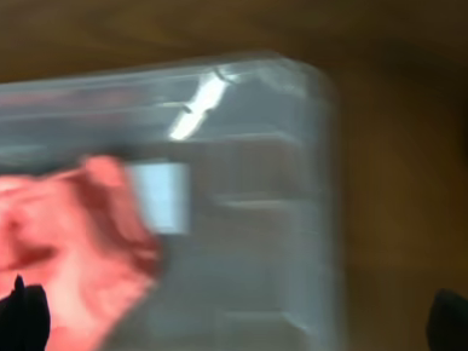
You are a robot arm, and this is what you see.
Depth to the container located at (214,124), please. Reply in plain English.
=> The container is at a depth of 38.8 centimeters.
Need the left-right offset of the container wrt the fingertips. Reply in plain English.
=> The left-right offset of the container with respect to the end effector is 2.4 centimeters left.
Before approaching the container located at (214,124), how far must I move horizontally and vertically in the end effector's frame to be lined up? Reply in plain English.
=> The alignment correction needed for the container located at (214,124) in the gripper's frame is 2.4 centimeters left and 4.4 centimeters down.
